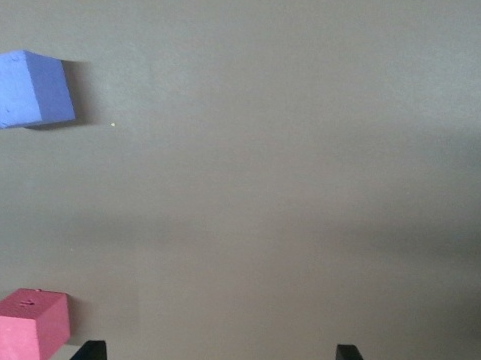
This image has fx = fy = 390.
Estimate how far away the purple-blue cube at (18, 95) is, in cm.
31.7
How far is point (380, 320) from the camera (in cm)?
42.1
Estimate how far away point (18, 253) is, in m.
0.445
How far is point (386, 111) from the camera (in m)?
0.364
